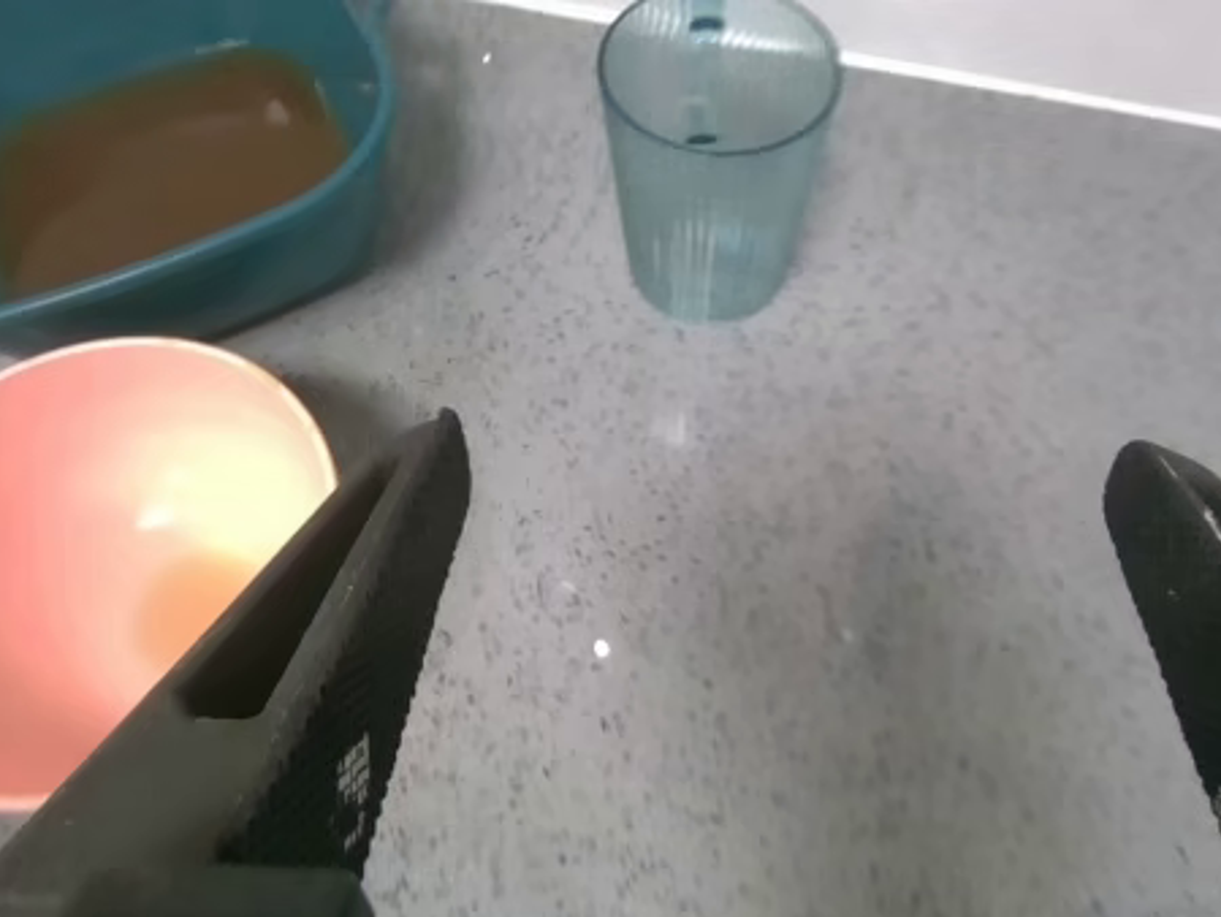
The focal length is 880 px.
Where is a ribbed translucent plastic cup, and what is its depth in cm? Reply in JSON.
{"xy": [720, 69], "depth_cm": 34.2}
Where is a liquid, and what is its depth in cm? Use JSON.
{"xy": [139, 166], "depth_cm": 40.6}
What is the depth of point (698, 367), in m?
0.38
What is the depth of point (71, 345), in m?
0.29
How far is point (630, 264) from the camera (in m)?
0.38
